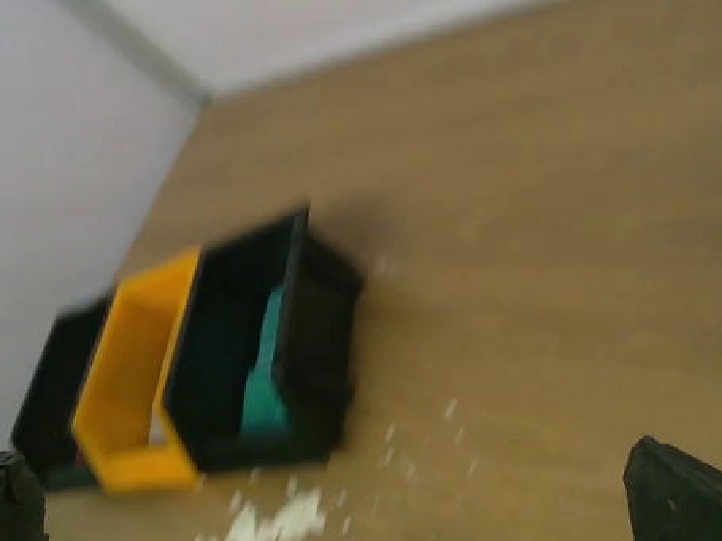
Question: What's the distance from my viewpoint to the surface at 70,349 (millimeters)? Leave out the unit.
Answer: 646

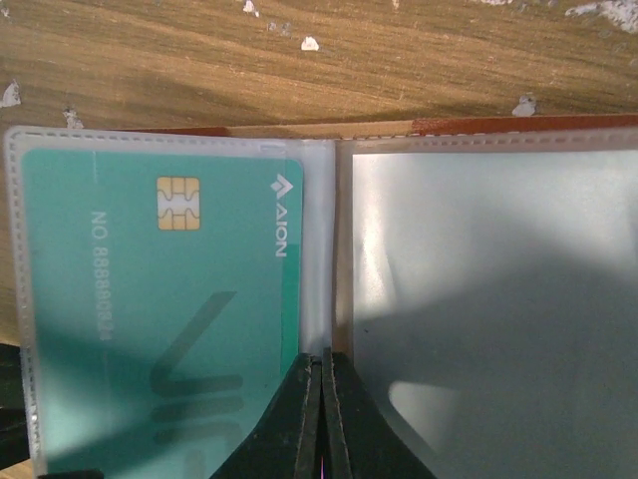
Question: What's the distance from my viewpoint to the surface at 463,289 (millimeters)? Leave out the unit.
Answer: 83

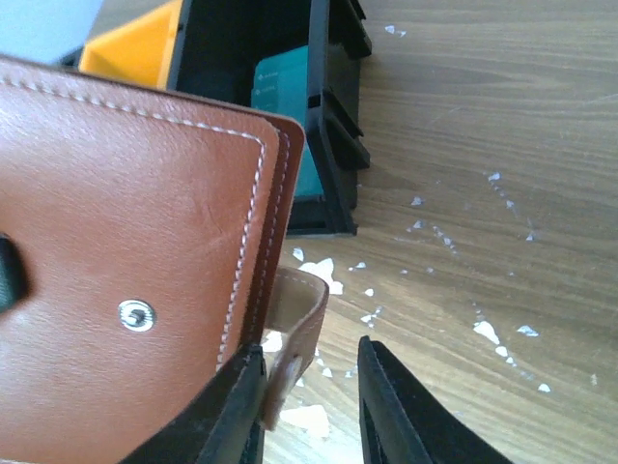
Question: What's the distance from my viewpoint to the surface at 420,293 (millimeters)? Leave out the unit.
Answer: 218

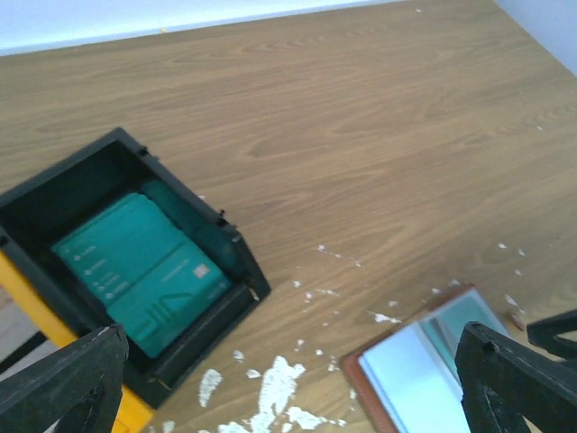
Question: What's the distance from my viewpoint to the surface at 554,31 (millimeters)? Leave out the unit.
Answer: 618

